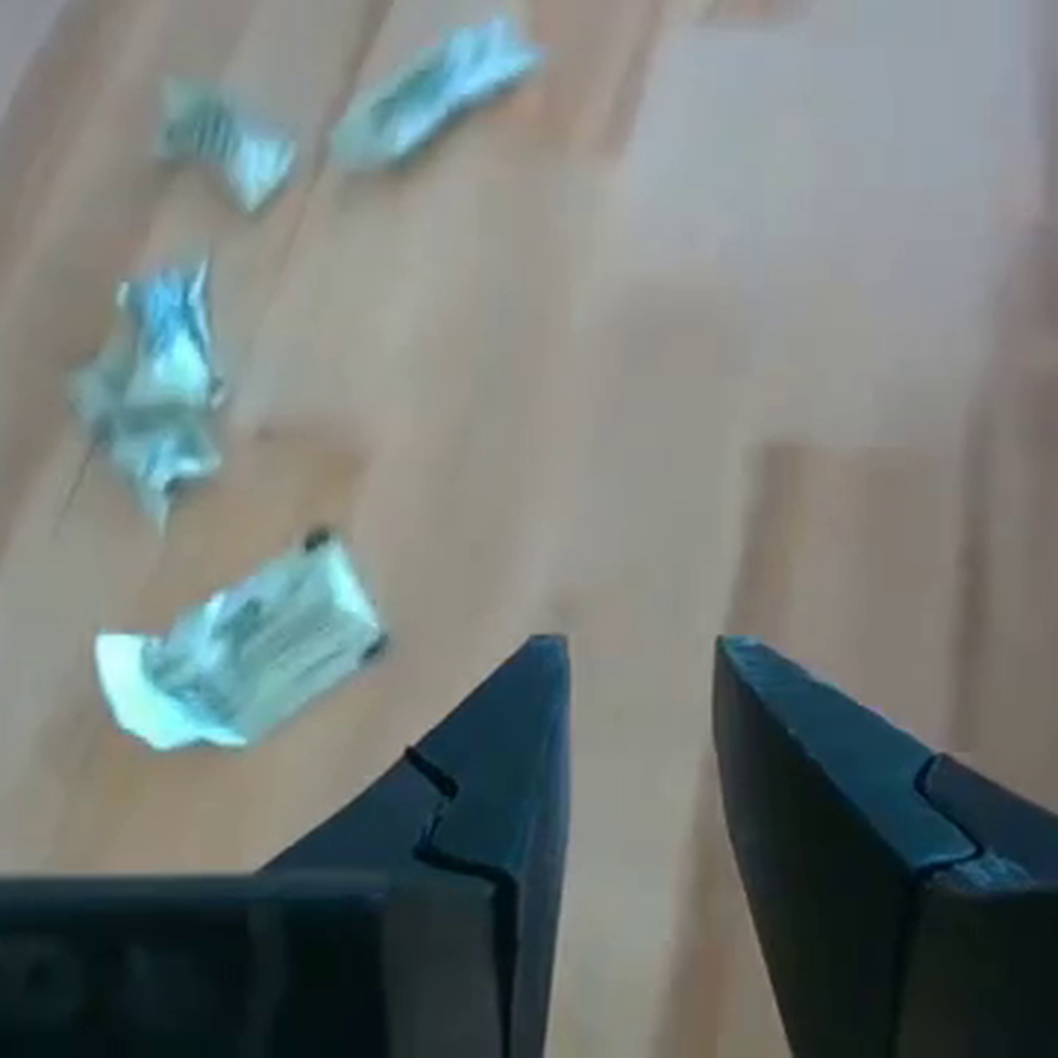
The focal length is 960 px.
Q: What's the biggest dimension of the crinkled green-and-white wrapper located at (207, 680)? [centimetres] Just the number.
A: 5.7
